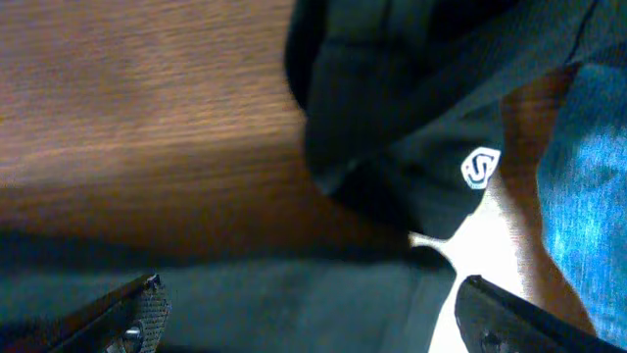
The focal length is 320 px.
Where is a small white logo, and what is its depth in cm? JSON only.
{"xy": [480, 163], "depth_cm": 12.4}
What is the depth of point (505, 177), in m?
0.14
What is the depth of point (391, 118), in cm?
12.5
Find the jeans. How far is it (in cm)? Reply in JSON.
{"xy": [582, 171], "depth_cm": 10.6}
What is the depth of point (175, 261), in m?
0.16
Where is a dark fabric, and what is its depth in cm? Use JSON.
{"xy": [404, 67], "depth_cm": 12.1}
